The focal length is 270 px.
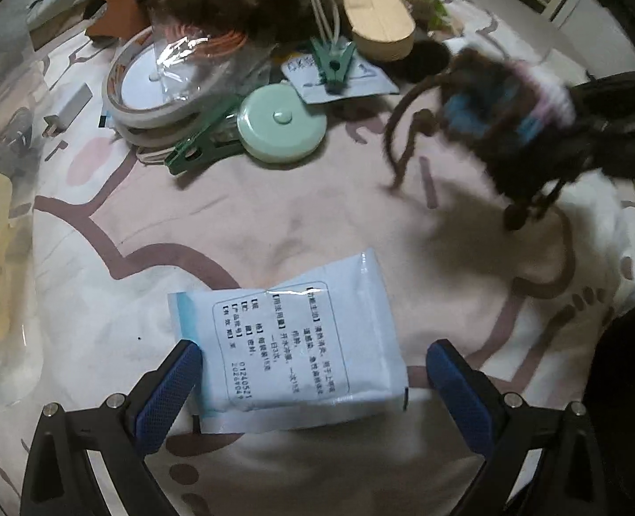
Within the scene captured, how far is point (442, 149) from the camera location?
0.491 ft

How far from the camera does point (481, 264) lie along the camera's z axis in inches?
4.94

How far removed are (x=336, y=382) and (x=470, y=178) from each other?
0.458ft

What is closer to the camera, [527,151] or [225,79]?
[527,151]

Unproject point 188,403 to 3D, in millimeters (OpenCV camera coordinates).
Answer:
(-56, 63, 95)

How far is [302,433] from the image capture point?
96 mm

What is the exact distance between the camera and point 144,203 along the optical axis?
123 millimetres

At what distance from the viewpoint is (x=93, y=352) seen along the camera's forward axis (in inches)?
3.80

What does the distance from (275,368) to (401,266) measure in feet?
0.234

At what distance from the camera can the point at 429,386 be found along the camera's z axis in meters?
0.104

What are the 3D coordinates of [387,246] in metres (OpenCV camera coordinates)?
(0.033, -0.005, 0.124)

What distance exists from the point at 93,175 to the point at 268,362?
6.29 inches

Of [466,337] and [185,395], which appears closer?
[185,395]

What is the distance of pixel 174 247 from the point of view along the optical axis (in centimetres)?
11.7

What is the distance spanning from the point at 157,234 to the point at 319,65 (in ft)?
0.422

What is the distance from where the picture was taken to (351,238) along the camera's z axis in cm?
12.4

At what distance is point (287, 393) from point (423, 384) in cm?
5.9

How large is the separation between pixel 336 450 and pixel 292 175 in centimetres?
13.1

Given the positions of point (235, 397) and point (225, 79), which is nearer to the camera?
point (235, 397)

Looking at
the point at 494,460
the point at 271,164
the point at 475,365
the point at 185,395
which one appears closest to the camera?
the point at 494,460

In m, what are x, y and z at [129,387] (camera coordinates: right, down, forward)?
(-0.088, 0.060, 0.094)

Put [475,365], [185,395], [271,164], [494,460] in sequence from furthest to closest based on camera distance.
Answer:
[271,164] > [475,365] > [185,395] > [494,460]

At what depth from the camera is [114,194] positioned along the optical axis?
12.3 cm
